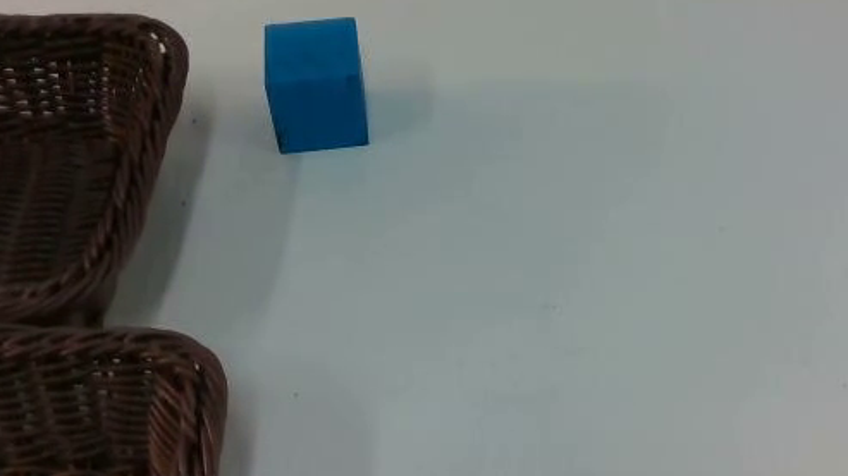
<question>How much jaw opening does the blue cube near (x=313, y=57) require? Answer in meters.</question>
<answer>I'd put it at 0.048 m.</answer>
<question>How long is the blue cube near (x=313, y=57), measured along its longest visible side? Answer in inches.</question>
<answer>Looks like 2.7 in.</answer>
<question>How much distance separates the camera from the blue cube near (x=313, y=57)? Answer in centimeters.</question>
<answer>About 54.5 cm from the camera.</answer>
